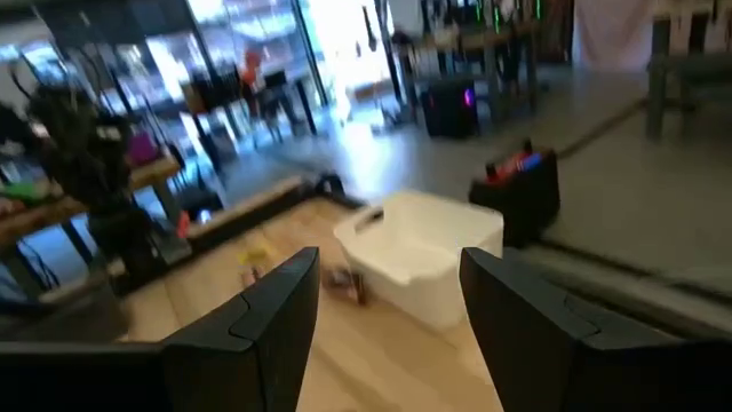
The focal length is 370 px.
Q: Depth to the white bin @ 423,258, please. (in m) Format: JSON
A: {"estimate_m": 0.53}
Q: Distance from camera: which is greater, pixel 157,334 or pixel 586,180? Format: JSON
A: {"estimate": "pixel 586,180"}
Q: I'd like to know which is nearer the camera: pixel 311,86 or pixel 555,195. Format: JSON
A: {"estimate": "pixel 555,195"}
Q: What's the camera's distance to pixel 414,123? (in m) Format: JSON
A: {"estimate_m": 4.10}
